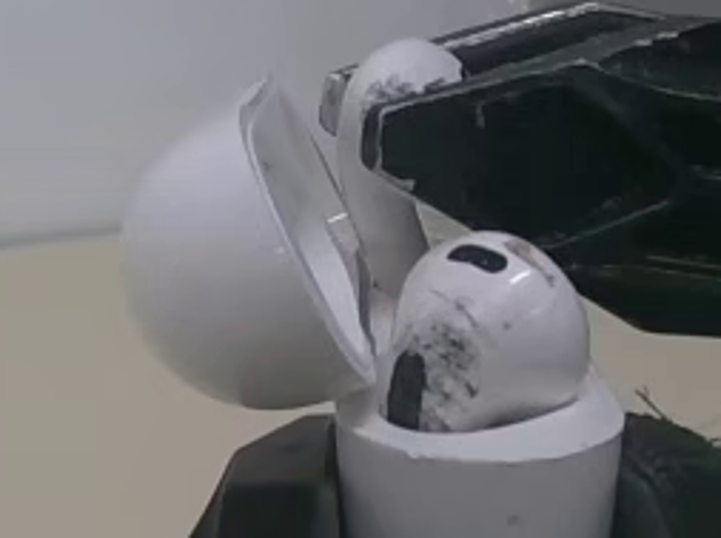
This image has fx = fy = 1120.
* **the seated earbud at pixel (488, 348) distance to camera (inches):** 3.0
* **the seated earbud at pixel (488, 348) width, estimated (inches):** 0.5
